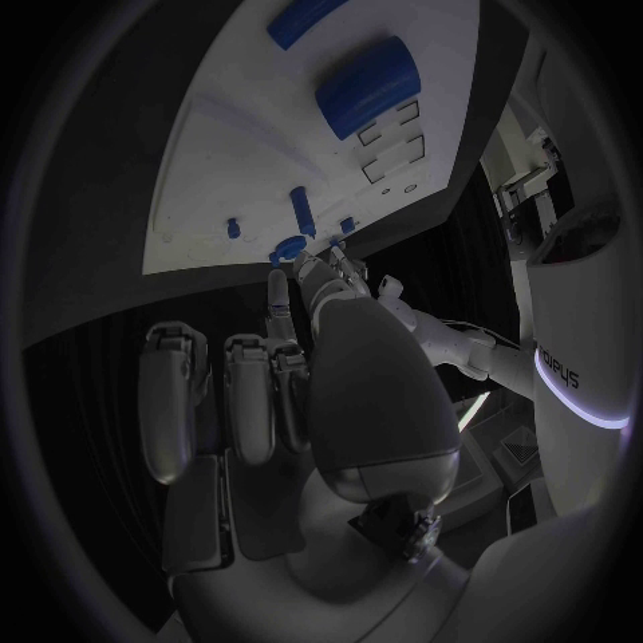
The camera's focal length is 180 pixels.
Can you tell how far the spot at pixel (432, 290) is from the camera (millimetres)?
approx. 1030 mm
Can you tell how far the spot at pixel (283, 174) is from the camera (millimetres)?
approx. 133 mm
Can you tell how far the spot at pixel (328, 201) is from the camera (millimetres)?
approx. 234 mm
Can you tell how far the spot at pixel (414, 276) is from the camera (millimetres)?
approx. 1023 mm
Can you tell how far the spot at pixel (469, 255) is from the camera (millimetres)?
approx. 953 mm
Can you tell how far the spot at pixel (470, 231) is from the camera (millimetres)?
approx. 933 mm
